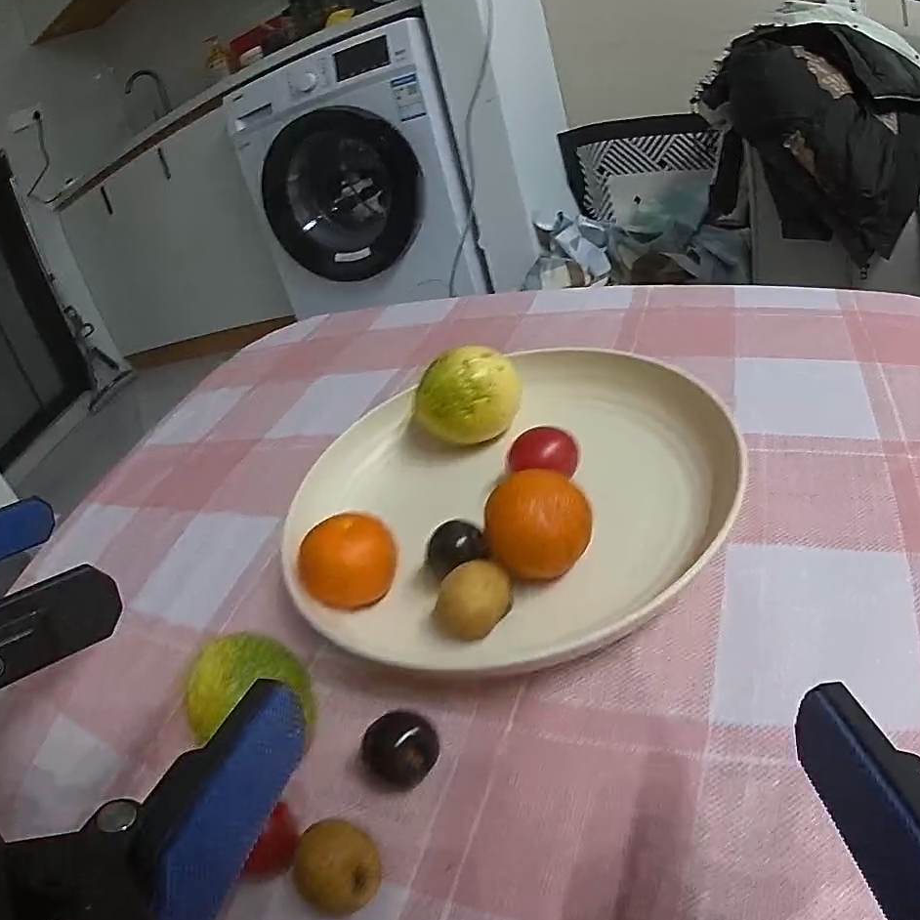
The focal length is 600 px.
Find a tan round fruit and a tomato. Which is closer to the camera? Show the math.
Tan round fruit: pixel (335, 856), depth ≈ 13.9 cm
Tomato: pixel (547, 445), depth ≈ 24.6 cm
Depths: 13.9 < 24.6
Answer: tan round fruit
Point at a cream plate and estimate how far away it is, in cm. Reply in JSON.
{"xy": [660, 472], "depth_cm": 25.6}
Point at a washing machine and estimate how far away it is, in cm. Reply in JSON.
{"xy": [346, 150], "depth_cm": 125.4}
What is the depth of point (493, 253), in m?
1.353
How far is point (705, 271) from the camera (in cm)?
133.4
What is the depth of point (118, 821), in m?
0.060
